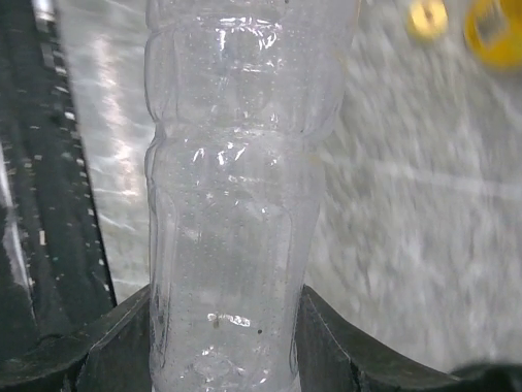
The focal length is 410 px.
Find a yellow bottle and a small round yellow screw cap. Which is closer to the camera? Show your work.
Yellow bottle: at (508, 31), depth ≈ 29.2 cm
Small round yellow screw cap: at (427, 14), depth ≈ 32.4 cm
Compare the depths: 29.2 < 32.4
Closer: yellow bottle
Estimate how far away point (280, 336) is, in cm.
13.2
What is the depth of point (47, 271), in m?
0.323
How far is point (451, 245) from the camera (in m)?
0.332
